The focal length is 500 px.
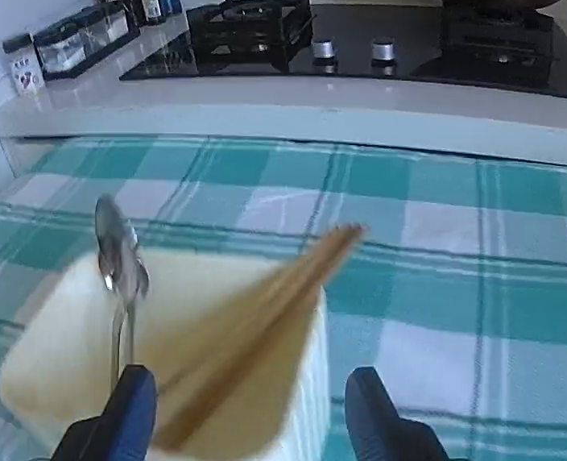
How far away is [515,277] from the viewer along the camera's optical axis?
1.357 ft

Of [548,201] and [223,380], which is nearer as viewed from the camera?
[223,380]

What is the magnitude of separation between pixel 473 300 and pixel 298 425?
0.794 ft

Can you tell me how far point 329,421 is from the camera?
0.324m

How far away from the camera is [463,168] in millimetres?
543

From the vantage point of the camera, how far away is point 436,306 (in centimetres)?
40.2

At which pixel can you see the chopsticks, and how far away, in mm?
(256,324), 268 mm

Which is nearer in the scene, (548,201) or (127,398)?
(127,398)

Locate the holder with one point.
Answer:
(62, 332)

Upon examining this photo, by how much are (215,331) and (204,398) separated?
0.048 meters

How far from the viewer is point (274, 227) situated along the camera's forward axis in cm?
50.7

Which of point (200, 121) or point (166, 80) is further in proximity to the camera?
point (166, 80)

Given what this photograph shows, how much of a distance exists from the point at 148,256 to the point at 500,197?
1.255ft

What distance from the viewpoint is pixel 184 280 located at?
0.304 m

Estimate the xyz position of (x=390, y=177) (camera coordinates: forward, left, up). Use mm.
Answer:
(548, -120, 59)

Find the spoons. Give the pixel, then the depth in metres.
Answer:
(118, 251), 0.298 metres

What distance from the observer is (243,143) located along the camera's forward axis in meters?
0.637

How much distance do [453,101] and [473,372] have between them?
13.99 inches

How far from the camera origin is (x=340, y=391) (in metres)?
0.348

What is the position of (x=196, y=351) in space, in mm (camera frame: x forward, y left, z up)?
(315, 56, -80)
